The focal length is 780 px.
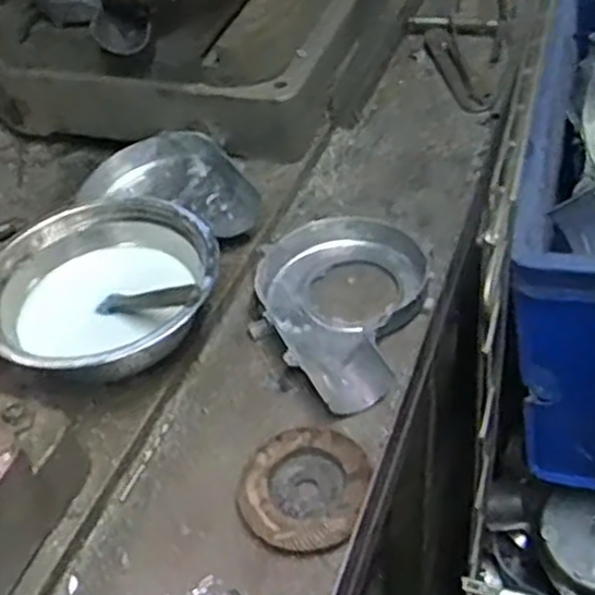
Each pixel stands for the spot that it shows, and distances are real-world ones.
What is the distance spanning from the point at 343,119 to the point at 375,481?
19.93 inches

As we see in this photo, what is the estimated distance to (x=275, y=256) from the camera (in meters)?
0.720

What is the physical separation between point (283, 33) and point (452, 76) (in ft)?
0.807

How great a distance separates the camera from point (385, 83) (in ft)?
3.183

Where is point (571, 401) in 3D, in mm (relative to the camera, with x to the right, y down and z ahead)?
(236, 89, 668)

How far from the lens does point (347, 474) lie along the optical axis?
22.09 inches

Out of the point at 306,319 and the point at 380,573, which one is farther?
the point at 380,573

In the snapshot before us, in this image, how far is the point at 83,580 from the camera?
1.761 ft

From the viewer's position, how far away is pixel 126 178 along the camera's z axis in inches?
32.99

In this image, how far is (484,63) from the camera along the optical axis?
1002mm

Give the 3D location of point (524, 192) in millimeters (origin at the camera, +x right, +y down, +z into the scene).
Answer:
(178, -83, 604)

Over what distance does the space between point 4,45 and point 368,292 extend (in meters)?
0.537

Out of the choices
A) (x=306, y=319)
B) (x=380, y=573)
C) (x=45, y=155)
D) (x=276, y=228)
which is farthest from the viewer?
(x=380, y=573)

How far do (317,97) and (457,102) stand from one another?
0.191 m

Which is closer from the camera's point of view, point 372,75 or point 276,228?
point 276,228

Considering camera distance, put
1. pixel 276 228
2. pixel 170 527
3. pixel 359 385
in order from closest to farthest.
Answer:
pixel 170 527, pixel 359 385, pixel 276 228

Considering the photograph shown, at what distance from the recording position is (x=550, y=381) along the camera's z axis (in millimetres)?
658

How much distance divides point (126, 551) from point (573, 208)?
0.440 metres

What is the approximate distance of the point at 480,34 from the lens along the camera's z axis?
1040 millimetres

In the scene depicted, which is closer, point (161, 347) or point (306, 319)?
point (161, 347)

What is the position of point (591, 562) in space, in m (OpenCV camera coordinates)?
(0.284, 0.256, 0.756)

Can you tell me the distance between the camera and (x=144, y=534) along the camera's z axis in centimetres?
55.8

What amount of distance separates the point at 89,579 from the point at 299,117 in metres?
0.491
